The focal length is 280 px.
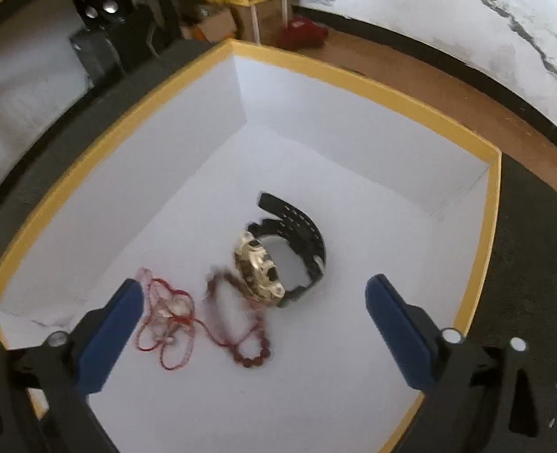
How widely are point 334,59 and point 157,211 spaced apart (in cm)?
121.8

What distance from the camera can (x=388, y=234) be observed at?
0.777 ft

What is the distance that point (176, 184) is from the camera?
25.7cm

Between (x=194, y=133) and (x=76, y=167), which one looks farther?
(x=194, y=133)

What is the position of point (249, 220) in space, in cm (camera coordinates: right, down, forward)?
(-2.6, -0.5, 24.8)

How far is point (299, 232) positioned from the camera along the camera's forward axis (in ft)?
0.704

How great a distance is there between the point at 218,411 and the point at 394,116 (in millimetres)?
263

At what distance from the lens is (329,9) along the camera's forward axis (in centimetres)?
115.5

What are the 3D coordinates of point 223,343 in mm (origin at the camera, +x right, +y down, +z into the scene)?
(-43, 95, 203)

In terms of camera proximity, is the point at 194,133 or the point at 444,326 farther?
the point at 194,133

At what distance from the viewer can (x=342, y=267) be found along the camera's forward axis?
8.93 inches

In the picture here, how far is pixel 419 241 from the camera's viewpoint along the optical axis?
23.2 centimetres

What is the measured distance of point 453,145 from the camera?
0.528 ft

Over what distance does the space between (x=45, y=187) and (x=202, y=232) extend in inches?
10.57

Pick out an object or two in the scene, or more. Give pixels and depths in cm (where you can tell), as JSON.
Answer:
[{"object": "dark red bead bracelet", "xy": [251, 353]}, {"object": "gold watch", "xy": [260, 273], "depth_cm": 18.2}, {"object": "white box", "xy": [349, 81], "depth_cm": 17.9}, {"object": "red cord bracelet", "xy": [166, 331]}]

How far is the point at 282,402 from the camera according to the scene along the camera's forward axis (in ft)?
0.596

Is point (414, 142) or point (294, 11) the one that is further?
point (294, 11)

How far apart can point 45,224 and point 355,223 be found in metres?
0.257
